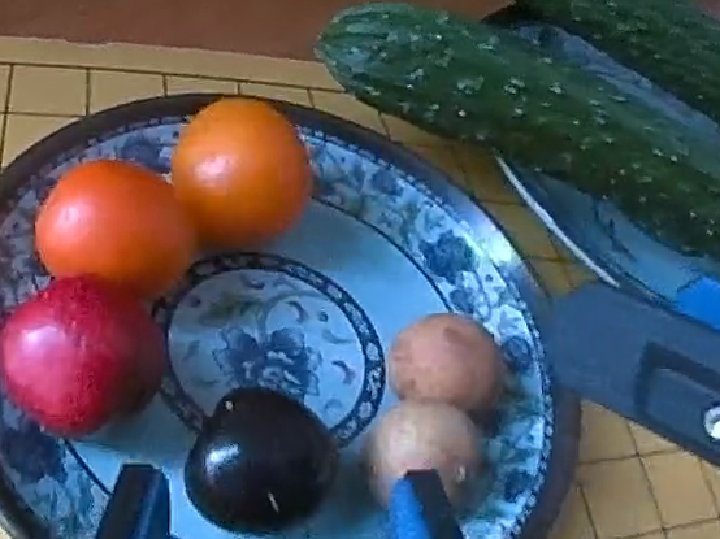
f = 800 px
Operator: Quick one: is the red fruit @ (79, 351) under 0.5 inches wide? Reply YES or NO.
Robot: NO
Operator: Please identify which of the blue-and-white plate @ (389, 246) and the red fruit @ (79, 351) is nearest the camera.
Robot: The red fruit
